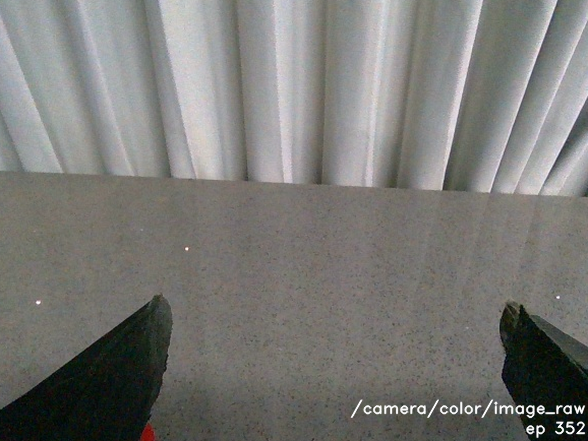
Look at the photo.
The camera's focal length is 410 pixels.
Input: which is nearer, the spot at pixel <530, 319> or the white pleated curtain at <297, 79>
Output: The spot at pixel <530, 319>.
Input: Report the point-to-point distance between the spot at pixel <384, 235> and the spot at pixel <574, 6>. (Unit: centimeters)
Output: 37.8 centimeters.
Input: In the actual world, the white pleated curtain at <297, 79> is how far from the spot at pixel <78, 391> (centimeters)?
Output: 62.4 centimeters.
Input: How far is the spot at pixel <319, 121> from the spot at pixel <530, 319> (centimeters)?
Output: 61.9 centimeters.
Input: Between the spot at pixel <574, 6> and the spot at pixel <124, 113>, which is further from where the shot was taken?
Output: The spot at pixel <124, 113>.
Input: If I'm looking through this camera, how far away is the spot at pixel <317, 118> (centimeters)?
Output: 67.5 centimeters.
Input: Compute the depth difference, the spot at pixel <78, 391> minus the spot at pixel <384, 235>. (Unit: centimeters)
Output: -51.4 centimeters.
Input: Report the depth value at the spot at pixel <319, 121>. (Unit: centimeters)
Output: 67.8 centimeters.
